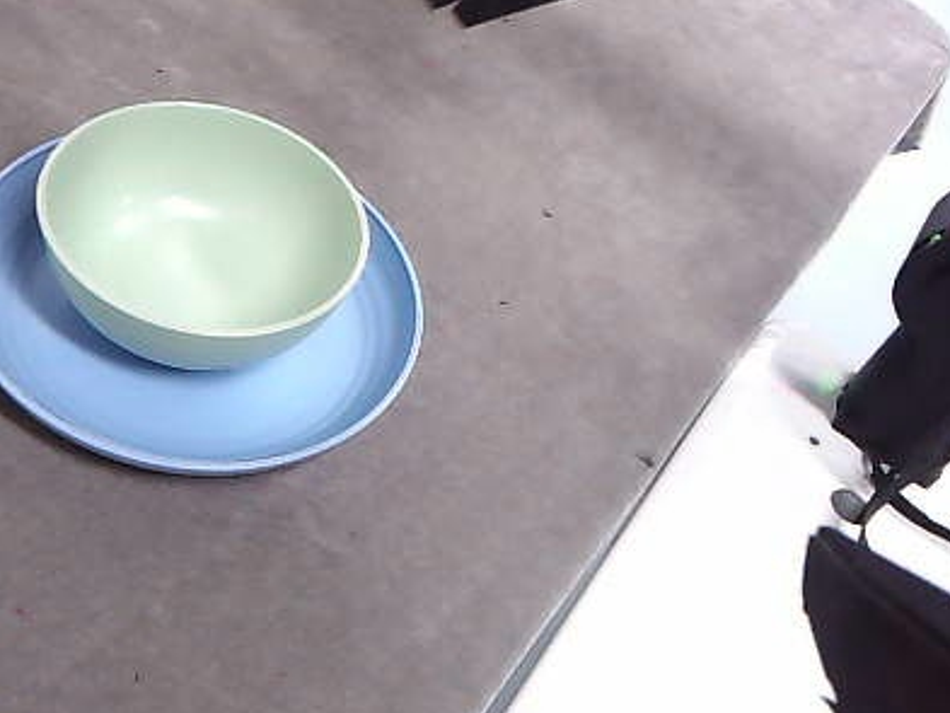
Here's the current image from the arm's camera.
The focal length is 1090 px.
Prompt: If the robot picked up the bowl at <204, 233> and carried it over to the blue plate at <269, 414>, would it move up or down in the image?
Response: Down

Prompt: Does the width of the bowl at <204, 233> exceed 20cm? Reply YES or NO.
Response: NO

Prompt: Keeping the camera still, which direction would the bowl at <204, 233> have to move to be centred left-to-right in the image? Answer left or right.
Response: Right

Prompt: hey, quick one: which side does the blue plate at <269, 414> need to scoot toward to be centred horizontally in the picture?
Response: Right

